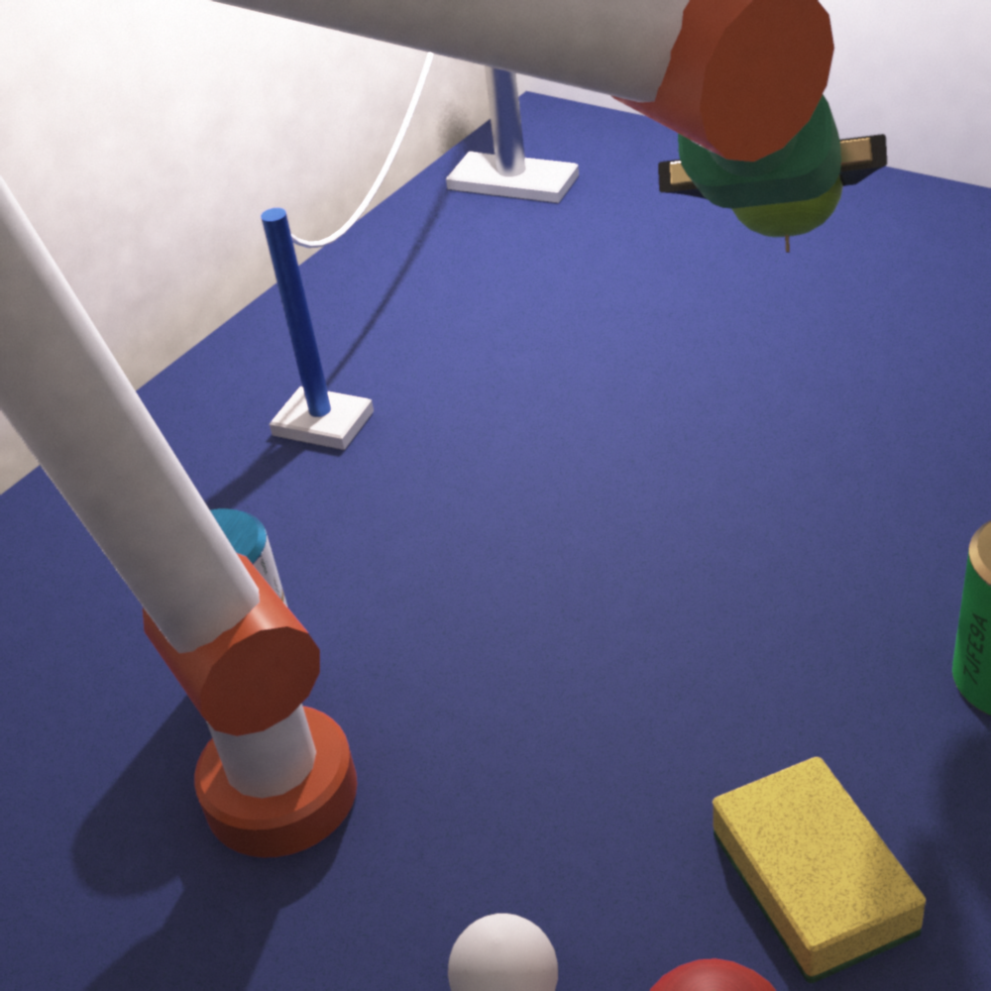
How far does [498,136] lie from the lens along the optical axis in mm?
1381

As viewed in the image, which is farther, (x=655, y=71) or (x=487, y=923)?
(x=487, y=923)

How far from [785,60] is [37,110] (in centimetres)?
71.6

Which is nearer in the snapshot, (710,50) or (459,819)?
(710,50)

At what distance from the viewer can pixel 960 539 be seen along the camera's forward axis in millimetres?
996

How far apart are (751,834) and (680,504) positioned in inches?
12.26

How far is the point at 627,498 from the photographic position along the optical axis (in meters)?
1.06

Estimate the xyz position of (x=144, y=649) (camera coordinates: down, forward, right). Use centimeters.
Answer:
(10.5, 100.2, -24.0)

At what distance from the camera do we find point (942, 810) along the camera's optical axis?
835mm

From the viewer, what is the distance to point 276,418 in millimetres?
1158

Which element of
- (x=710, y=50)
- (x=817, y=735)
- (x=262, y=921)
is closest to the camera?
(x=710, y=50)

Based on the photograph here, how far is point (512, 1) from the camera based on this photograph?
556mm

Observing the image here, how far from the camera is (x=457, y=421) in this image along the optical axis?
3.787 ft

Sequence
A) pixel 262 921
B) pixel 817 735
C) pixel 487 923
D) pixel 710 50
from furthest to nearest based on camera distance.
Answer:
pixel 817 735, pixel 262 921, pixel 487 923, pixel 710 50

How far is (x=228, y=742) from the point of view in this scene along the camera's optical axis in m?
0.82

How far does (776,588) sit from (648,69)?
1.556 ft

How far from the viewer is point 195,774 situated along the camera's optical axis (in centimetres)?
87.4

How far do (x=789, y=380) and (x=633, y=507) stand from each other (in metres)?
0.19

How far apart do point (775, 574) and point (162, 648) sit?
1.375 feet

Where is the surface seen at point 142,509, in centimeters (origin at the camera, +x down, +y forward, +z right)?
(0.7, 69.1, -16.6)

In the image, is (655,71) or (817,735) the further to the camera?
(817,735)

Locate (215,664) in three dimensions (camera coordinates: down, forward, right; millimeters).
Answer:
(87, 752, -144)

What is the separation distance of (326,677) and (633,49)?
0.51 meters
